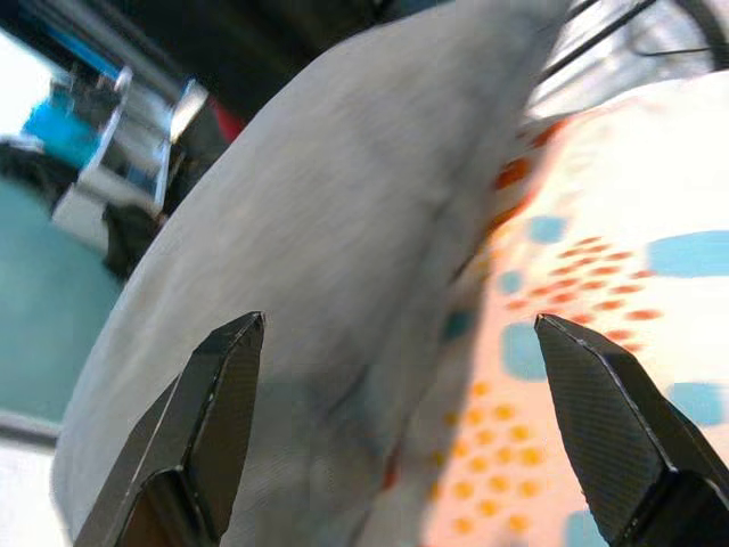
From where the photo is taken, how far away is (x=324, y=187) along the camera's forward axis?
19.5 cm

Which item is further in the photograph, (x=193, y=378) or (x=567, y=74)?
(x=567, y=74)

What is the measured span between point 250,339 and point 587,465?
73 mm

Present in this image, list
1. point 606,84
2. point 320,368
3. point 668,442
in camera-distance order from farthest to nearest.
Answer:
point 606,84 > point 320,368 > point 668,442

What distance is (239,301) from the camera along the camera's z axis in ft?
0.570

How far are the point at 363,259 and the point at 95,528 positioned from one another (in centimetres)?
12.5

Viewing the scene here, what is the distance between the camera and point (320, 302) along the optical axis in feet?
0.547

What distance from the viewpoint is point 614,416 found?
83 millimetres

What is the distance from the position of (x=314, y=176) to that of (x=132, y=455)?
5.79 inches

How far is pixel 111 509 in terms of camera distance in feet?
0.211

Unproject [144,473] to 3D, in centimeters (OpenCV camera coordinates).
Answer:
(-3.2, 3.0, 6.8)

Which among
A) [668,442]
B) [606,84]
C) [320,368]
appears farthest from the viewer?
[606,84]

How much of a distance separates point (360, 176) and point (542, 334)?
0.108 metres

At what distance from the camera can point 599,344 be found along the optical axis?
98mm

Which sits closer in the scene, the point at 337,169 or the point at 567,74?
the point at 337,169

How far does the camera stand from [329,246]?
17.7 centimetres

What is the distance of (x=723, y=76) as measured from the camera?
0.628 feet

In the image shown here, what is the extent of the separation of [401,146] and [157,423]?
15.8 centimetres

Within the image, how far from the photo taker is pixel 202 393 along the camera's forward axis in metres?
0.081

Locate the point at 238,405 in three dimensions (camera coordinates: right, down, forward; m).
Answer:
(-0.025, 0.028, 0.093)

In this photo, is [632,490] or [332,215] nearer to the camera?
[632,490]

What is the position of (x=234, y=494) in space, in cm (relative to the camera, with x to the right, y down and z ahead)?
(-2.5, 4.3, 8.8)

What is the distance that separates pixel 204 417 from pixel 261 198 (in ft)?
0.464
